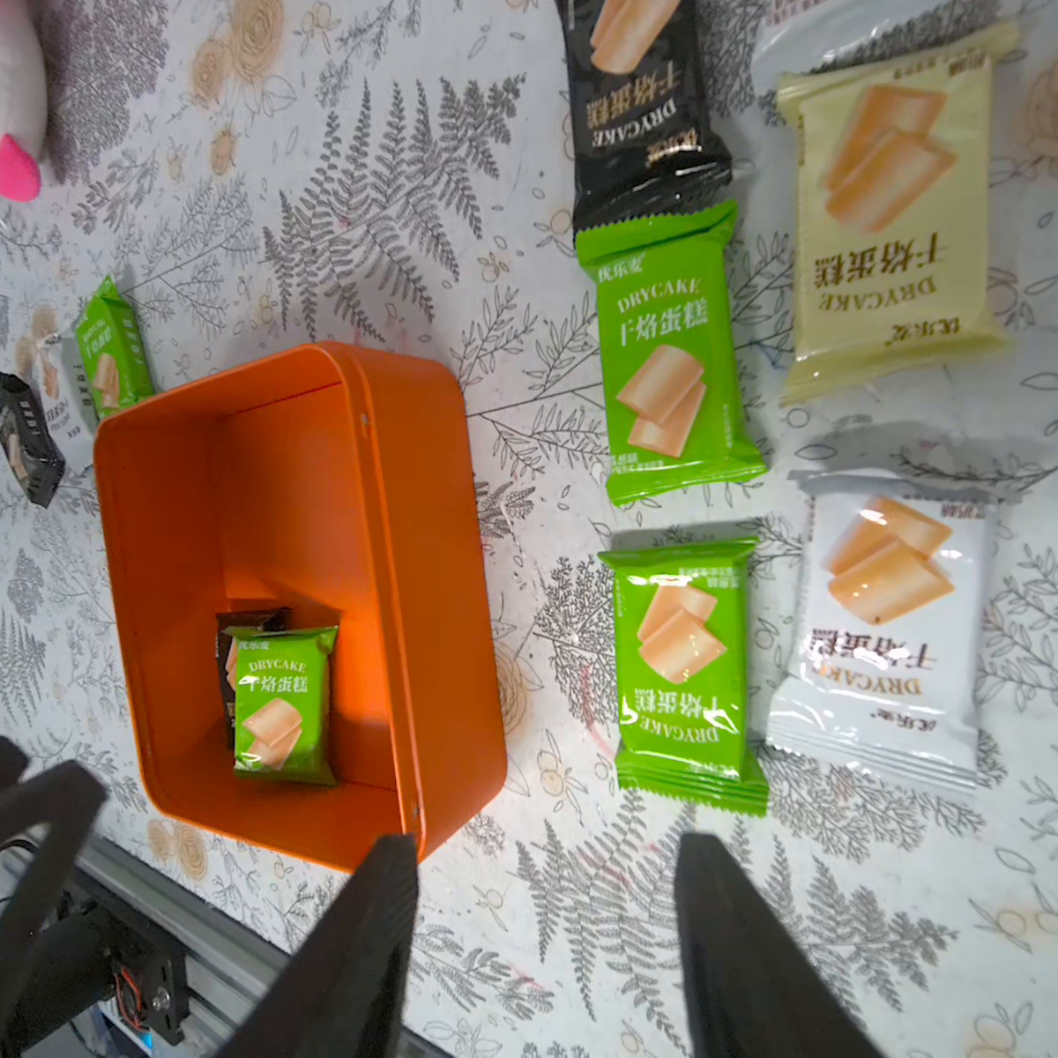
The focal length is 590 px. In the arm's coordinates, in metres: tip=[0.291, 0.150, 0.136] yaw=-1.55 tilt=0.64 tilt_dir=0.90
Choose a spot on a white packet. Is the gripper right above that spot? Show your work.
White packet: pixel (874, 703)
Spot straight below the gripper: (718, 681)
Gap right in the image ≈ 0.043 m
Gap up in the image ≈ 0.000 m
Image right, in the arm's axes = (cos(yaw), sin(yaw)) = (cos(-1.55), sin(-1.55)) = (0.021, -1.000)
Image up, in the arm's axes = (-sin(yaw), cos(yaw)) = (1.000, 0.021)
Move = gap right × image right + gap up × image up = 0.043 × (0.021, -1.000) + 0.000 × (1.000, 0.021) = (0.001, -0.043) m
Goal = tip + move = (0.291, 0.150) + (0.001, -0.043) = (0.292, 0.107) m
Distance to move = √(0.001² + (-0.043)²) = 0.043 m
Lined up (within 0.02 m)? 0.043 ≥ 0.02, so no
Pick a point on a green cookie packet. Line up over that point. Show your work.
Green cookie packet: pixel (680, 589)
Spot straight below the gripper: (718, 681)
Gap right in the image ≈ -0.012 m
Gap up in the image ≈ 0.026 m
Image right, in the arm's axes = (cos(yaw), sin(yaw)) = (cos(-1.55), sin(-1.55)) = (0.021, -1.000)
Image up, in the arm's axes = (-sin(yaw), cos(yaw)) = (1.000, 0.021)
Move = gap right × image right + gap up × image up = -0.012 × (0.021, -1.000) + 0.026 × (1.000, 0.021) = (0.026, 0.013) m
Goal = tip + move = (0.291, 0.150) + (0.026, 0.013) = (0.317, 0.163) m
Distance to move = √(0.026² + 0.013²) = 0.029 m
Already lined up (within 0.02 m)? 0.029 ≥ 0.02, so no
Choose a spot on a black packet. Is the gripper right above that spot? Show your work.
Black packet: pixel (651, 148)
Spot straight below the gripper: (718, 681)
Gap right in the image ≈ -0.022 m
Gap up in the image ≈ 0.151 m
Image right, in the arm's axes = (cos(yaw), sin(yaw)) = (cos(-1.55), sin(-1.55)) = (0.021, -1.000)
Image up, in the arm's axes = (-sin(yaw), cos(yaw)) = (1.000, 0.021)
Move = gap right × image right + gap up × image up = -0.022 × (0.021, -1.000) + 0.151 × (1.000, 0.021) = (0.151, 0.025) m
Goal = tip + move = (0.291, 0.150) + (0.151, 0.025) = (0.442, 0.175) m
Distance to move = √(0.151² + 0.025²) = 0.153 m
Lined up (within 0.02 m)? 0.153 ≥ 0.02, so no
